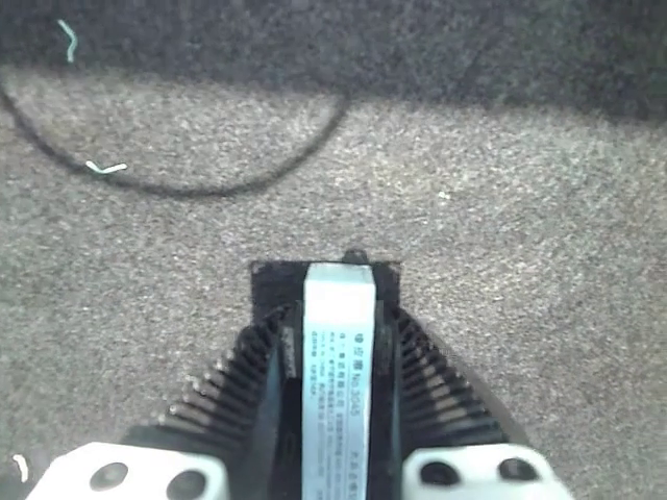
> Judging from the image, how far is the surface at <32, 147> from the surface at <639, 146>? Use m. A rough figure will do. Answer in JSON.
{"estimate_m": 0.14}
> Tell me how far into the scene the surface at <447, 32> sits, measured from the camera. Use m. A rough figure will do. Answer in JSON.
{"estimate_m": 0.10}
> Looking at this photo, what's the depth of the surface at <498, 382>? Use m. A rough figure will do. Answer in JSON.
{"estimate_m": 0.12}
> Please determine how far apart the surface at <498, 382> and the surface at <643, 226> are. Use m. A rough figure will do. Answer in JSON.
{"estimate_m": 0.05}
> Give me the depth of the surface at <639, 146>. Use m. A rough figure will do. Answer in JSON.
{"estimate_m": 0.11}
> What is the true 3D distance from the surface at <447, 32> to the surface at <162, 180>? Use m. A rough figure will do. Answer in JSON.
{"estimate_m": 0.07}
